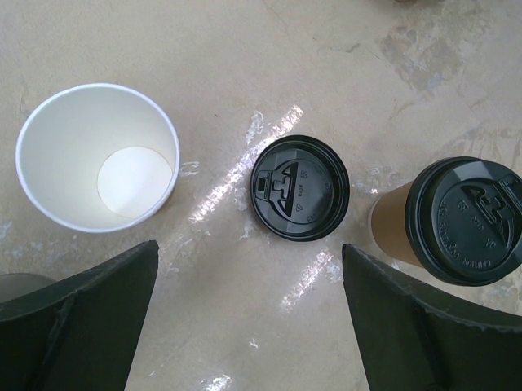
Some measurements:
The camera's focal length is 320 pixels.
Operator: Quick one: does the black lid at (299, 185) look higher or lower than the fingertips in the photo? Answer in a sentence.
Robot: In the photo, the black lid at (299, 185) appears higher than the fingertips.
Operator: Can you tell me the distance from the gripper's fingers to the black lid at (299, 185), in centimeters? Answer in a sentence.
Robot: The gap from the gripper tips to the black lid at (299, 185) is around 14.7 cm.
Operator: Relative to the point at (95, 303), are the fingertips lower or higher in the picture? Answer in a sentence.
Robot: In the picture, the fingertips appear higher than the point at (95, 303).
